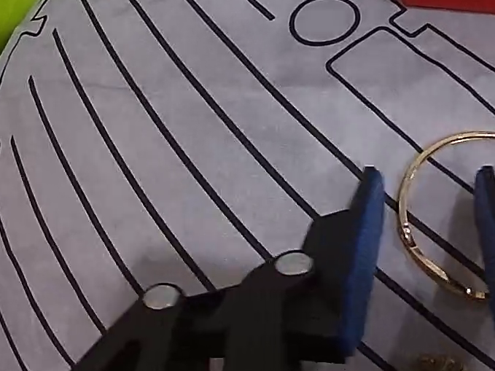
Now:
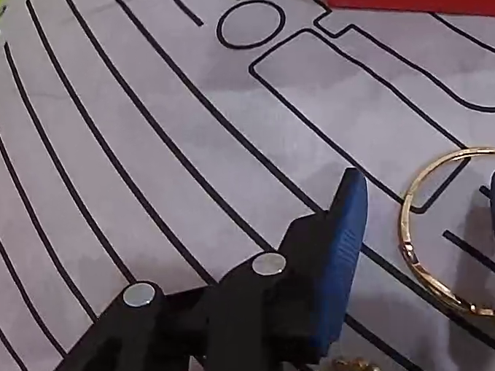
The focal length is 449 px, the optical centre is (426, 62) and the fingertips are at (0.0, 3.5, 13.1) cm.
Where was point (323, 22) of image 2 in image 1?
[399, 20]
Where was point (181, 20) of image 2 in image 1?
[249, 13]
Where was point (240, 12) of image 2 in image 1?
[312, 7]
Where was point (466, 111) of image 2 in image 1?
out of view
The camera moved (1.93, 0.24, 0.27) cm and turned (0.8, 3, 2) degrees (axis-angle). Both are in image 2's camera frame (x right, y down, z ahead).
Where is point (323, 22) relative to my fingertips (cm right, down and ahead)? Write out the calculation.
Match in image 1: (399, 20)
Lens distortion: small
Corrected for the turn = (399, 20) rotated by (-0.8, -3, -2) degrees = (374, 28)
Disparity in x = 374 - 323 = 51 px
Pixels from centre = 374 - 426 = -52 px
Depth = (focal length * move right - pixels from centre * move ahead) / disparity = (449 * 1.93 - (-52) * 0.27) / 51 = (866.57 - (-14.04)) / 51 = 880.61 / 51 = 17.3 cm
Right of the camera = (x - centre x) * depth / focal length = (323 - 426) * 17.3 / 449 = -4.0 cm
Down from the camera = (y - centre y) * depth / focal length = (22 - 62) * 17.3 / 449 = -1.5 cm
Offset = (right, down, depth) - fingertips = (-4.0, -1.5, 17.3) - (0.0, 3.5, 13.1) = (-4.0, -5.0, 4.2) cm
If I closed now, would that point be between the fingertips? no
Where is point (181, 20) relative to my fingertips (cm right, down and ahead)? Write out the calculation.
Match in image 1: (249, 13)
Lens distortion: too large to triangulate
Depth ≈ 15.5 cm
Right of the camera ≈ -9.5 cm
Down from the camera ≈ -1.6 cm
Offset = (right, down, depth) - fingertips = (-9.5, -1.6, 15.5) - (0.0, 3.5, 13.1) = (-9.5, -5.1, 2.4) cm
If I closed now, would that point be between the fingertips? no
